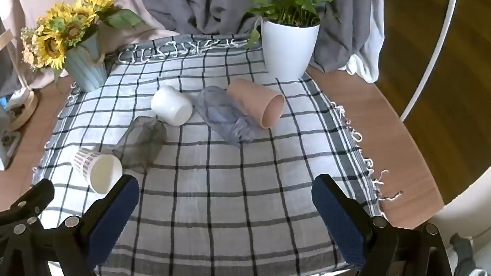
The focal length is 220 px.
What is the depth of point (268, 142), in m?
0.397
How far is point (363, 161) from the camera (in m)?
0.339
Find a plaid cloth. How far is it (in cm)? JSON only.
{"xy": [222, 216], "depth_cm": 30.3}
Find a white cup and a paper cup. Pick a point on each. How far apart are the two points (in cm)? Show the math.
White cup: pixel (171, 107), depth ≈ 40.2 cm
Paper cup: pixel (257, 100), depth ≈ 38.6 cm
Gap across the image ≈ 15.9 cm
Depth gap = 40.2 - 38.6 = 1.6 cm
Straight-line distance = √(gap across the image² + depth gap²) = √(15.9² + 1.6²) = 16.0 cm
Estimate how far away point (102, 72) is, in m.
0.549
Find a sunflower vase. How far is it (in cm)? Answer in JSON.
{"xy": [84, 62], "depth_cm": 47.4}
